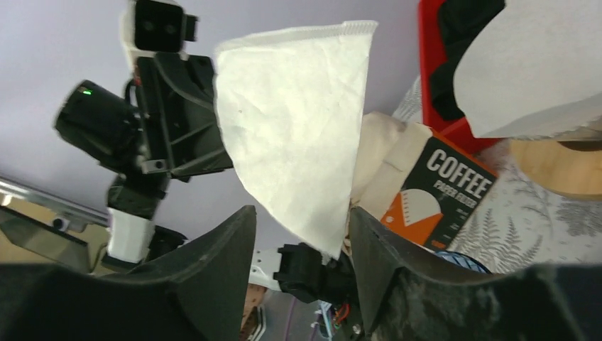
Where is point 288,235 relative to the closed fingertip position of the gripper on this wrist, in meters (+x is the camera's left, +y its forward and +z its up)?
(0.044, 0.744, -0.160)

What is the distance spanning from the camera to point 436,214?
15.94 inches

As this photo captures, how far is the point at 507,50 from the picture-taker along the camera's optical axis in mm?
206

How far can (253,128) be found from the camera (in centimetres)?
15.1

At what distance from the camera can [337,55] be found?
0.420 feet

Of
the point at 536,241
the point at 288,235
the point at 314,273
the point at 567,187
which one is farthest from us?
the point at 288,235

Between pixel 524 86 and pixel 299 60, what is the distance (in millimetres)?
124

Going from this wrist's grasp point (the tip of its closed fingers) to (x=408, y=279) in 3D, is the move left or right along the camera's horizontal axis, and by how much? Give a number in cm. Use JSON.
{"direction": "right", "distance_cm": 2.3}

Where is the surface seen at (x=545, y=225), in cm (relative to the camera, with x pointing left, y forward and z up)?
(-26.6, 33.4, -5.7)

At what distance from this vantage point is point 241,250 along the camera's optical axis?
0.359ft

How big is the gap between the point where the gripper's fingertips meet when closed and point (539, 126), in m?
0.137

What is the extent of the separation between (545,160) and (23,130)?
915mm

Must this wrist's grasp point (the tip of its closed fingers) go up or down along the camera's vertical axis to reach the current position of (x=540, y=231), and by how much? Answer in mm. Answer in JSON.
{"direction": "down", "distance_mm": 46}

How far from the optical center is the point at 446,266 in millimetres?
75

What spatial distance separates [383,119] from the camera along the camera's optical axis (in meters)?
0.650

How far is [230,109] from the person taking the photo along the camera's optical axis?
0.155 metres

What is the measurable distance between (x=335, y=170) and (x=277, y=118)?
37 mm

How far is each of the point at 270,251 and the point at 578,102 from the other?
0.475 meters

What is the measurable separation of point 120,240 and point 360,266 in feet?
1.413

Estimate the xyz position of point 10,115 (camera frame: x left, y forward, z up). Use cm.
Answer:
(63.1, 65.4, 12.6)

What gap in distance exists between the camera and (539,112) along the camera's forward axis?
0.156 metres

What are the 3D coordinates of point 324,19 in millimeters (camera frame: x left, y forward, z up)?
(-45, 677, 342)

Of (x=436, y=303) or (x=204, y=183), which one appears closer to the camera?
(x=436, y=303)

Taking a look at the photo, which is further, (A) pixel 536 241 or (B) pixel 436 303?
(A) pixel 536 241

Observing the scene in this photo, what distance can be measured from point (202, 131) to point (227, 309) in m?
0.159

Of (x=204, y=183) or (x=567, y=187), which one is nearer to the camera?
(x=567, y=187)

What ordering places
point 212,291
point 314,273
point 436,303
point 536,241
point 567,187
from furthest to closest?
1. point 314,273
2. point 536,241
3. point 567,187
4. point 212,291
5. point 436,303
